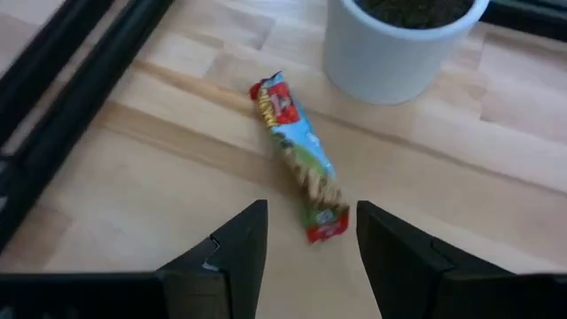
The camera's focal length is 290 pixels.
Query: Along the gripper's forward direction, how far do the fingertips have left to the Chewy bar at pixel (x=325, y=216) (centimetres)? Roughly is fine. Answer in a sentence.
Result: For the fingertips to be even with the Chewy bar at pixel (x=325, y=216), the arm must advance 6 centimetres.
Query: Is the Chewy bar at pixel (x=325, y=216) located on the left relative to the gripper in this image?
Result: no
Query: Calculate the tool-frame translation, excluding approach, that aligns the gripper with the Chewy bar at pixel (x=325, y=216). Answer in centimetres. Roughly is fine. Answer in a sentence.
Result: The alignment correction needed for the Chewy bar at pixel (x=325, y=216) in the gripper frame is 1 centimetre right and 4 centimetres down.
